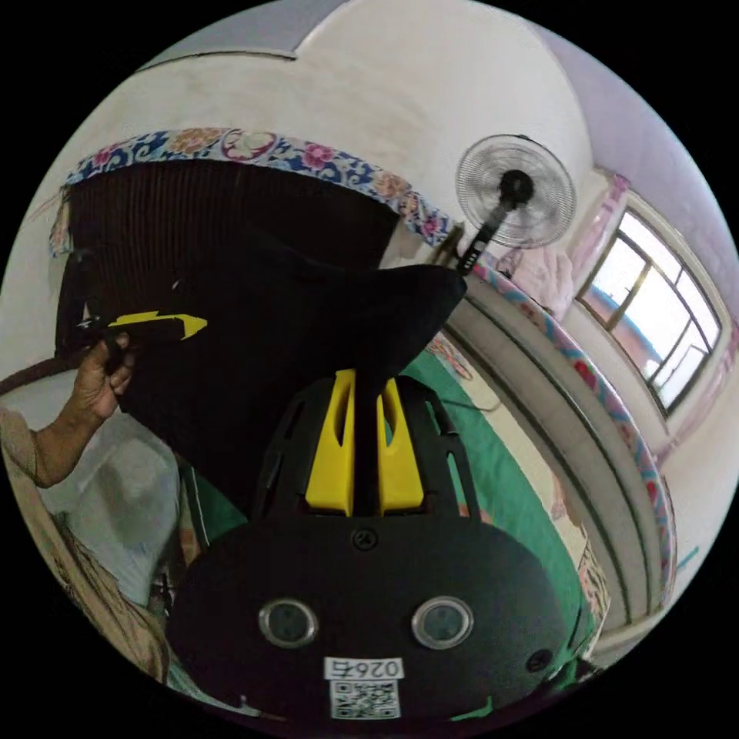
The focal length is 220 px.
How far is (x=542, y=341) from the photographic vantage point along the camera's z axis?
0.981m

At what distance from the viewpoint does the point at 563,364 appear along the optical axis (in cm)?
90.7

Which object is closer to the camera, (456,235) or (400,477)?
(400,477)

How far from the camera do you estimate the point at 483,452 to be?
1.877ft

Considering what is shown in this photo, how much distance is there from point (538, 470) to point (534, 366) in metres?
0.674

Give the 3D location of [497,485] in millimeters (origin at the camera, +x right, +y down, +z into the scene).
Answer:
(359, 314, 507)

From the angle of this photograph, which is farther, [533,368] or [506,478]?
[533,368]

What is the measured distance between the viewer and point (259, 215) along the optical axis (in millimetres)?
585

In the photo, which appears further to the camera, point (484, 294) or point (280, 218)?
point (484, 294)

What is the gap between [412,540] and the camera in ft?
0.144

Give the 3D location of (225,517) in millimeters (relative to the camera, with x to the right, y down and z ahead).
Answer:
(-239, 235, 262)

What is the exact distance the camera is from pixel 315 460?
0.071 meters

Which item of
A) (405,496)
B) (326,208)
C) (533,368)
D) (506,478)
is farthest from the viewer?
(533,368)

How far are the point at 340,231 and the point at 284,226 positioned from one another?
24.2cm

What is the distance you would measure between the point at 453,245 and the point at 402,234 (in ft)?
1.455

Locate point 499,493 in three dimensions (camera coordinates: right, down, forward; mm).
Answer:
(361, 332, 491)

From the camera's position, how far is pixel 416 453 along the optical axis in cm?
7.3

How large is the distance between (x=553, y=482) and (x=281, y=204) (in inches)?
57.24

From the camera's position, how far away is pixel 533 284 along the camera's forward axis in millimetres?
1533

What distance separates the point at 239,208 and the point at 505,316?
139.4cm

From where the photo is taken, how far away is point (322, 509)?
0.059 meters

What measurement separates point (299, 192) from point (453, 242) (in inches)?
40.40

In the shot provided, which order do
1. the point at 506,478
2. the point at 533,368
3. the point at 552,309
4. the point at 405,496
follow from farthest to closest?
1. the point at 552,309
2. the point at 533,368
3. the point at 506,478
4. the point at 405,496
